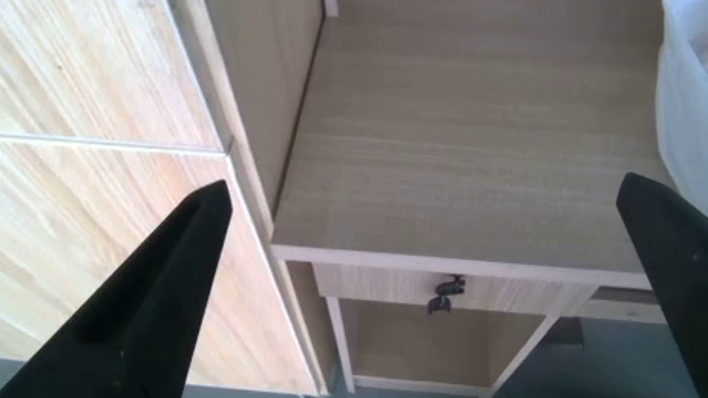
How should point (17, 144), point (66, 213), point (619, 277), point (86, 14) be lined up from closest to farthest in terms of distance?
1. point (86, 14)
2. point (17, 144)
3. point (619, 277)
4. point (66, 213)

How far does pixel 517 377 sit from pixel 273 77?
2.969ft

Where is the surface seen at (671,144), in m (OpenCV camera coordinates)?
(0.297, -0.051, 0.455)

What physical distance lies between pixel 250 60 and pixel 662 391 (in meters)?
1.12

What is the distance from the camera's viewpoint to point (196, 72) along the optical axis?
0.30 metres

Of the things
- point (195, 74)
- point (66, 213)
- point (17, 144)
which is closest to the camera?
point (195, 74)

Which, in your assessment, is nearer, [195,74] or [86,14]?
[86,14]

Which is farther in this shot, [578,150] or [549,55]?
[549,55]

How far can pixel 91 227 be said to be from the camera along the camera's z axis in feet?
1.56

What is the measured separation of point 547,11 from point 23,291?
761 mm

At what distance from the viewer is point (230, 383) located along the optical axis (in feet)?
3.19

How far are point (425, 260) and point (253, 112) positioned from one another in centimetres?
18.9

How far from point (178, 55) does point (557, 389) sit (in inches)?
41.27

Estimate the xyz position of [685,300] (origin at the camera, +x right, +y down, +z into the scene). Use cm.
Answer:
(6.9, 2.1, 10.0)

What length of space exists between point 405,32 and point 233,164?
1.060 ft

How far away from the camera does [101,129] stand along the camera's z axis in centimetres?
35.4

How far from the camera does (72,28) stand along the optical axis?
282mm

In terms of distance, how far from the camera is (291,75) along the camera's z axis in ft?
1.62

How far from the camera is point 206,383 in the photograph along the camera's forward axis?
99.5 cm

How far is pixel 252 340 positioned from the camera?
722 mm

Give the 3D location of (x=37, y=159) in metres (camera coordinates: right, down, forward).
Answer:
(-0.242, -0.030, 0.393)

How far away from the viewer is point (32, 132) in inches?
14.41
